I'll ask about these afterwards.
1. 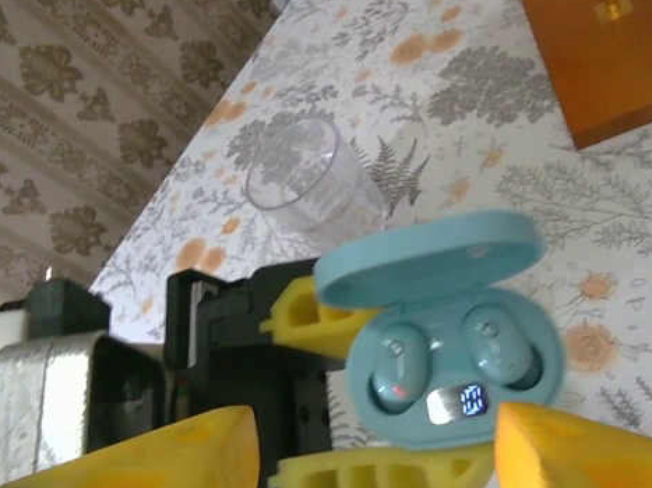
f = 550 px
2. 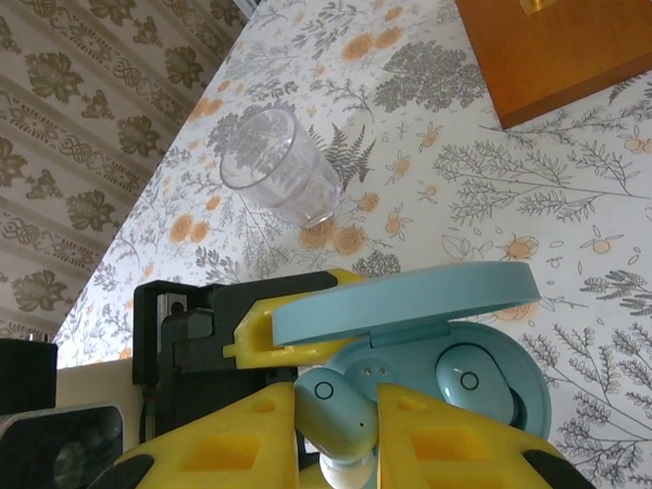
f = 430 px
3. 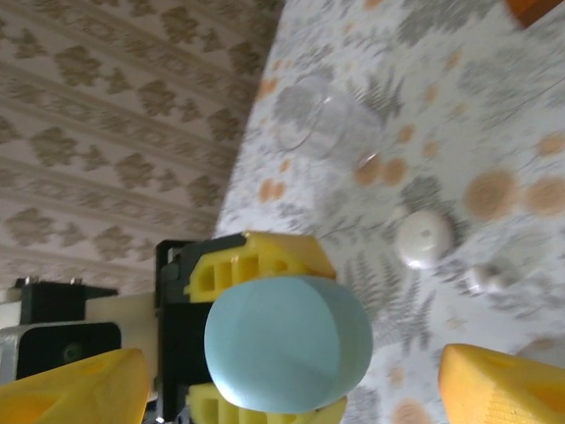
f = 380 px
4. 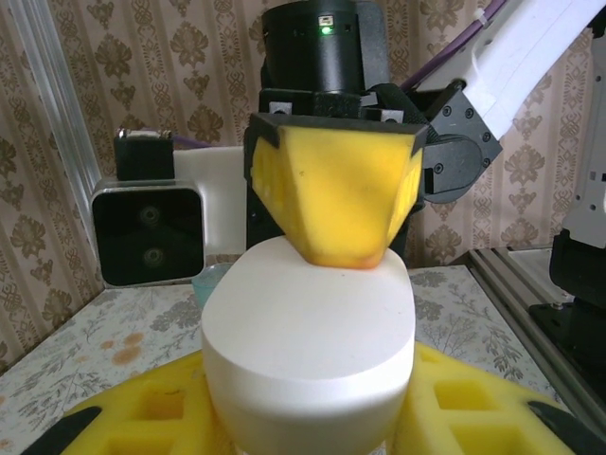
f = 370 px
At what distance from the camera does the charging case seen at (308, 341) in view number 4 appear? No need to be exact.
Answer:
6 centimetres
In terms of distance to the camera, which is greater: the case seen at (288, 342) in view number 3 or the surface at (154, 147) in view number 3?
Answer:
The surface at (154, 147) in view number 3
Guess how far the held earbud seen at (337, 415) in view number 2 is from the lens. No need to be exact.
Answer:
9 centimetres
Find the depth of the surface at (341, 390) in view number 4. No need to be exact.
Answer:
5 centimetres
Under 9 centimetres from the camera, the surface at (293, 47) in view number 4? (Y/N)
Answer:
N
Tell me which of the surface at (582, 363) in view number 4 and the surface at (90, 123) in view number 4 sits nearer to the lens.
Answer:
The surface at (582, 363) in view number 4
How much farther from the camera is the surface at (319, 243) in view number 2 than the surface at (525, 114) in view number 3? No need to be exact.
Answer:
11 centimetres
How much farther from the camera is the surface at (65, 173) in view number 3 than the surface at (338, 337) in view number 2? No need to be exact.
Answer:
57 centimetres
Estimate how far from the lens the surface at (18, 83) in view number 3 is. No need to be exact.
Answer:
61 centimetres
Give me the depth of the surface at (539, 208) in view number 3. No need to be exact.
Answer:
26 centimetres
